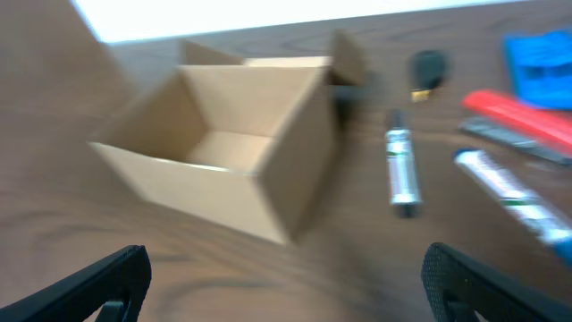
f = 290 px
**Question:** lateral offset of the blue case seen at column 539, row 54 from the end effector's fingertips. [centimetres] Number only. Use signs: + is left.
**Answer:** -27.4

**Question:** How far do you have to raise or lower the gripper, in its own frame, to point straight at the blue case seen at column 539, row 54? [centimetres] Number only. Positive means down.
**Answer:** -4.6

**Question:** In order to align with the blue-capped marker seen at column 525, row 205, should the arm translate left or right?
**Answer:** right

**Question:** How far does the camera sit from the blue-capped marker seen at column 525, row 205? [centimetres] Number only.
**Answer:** 21.4

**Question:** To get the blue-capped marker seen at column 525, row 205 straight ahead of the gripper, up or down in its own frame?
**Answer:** down

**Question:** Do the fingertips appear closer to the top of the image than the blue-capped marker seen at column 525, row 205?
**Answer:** no

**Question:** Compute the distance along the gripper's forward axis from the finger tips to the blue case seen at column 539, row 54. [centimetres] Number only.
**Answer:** 25.9

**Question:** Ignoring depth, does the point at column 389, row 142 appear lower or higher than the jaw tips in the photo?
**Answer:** higher

